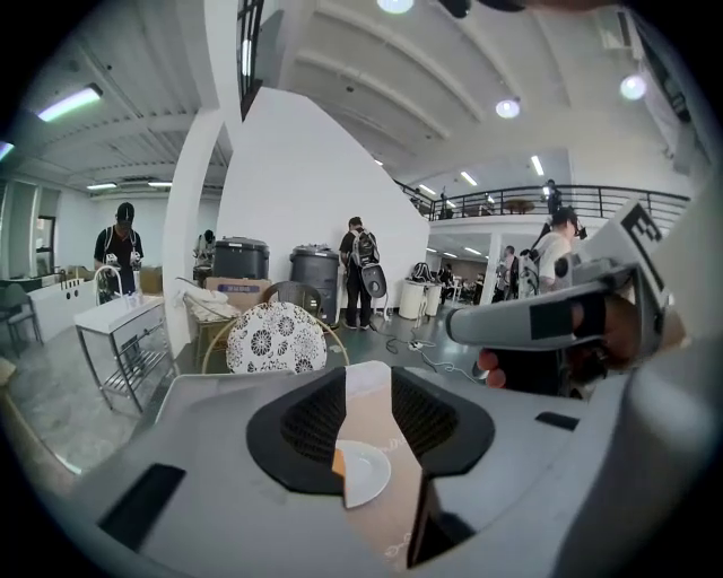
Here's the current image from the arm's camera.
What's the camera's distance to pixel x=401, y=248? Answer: 3.33 m
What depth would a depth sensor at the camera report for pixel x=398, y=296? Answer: 3.50 m
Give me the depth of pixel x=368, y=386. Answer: 0.43 m
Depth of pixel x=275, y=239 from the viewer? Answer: 2.18 m
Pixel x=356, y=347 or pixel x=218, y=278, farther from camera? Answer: Pixel x=356, y=347
